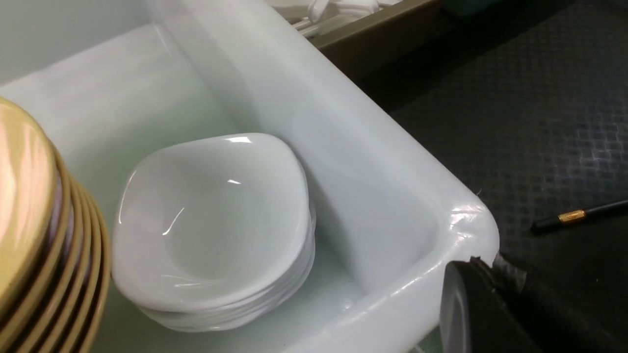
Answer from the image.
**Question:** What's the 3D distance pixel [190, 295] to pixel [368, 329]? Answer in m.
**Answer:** About 0.143 m.

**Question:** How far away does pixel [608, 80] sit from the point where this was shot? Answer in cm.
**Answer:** About 43.1 cm.

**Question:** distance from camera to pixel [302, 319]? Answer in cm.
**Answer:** About 31.7 cm.

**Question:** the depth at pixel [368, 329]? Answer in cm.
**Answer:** About 16.7 cm.

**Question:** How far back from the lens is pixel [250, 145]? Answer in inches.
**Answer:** About 12.7 in.

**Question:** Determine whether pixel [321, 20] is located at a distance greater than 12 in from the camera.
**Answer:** Yes.

